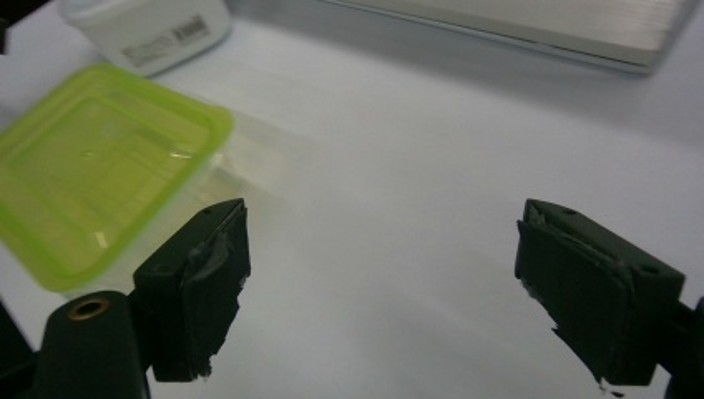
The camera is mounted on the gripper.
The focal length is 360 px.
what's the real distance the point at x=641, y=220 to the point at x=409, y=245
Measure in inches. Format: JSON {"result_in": 4.2}
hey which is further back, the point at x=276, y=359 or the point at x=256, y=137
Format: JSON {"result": "point at x=256, y=137"}
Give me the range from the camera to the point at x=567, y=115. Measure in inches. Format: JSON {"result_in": 7.9}
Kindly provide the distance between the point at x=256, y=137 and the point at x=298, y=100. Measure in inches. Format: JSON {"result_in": 1.5}
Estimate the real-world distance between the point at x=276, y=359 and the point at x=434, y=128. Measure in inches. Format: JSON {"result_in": 6.0}
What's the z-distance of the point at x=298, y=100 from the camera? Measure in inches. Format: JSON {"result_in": 9.9}
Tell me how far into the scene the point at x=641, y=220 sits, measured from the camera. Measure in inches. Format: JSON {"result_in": 6.5}
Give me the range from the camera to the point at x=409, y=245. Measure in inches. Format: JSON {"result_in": 7.2}
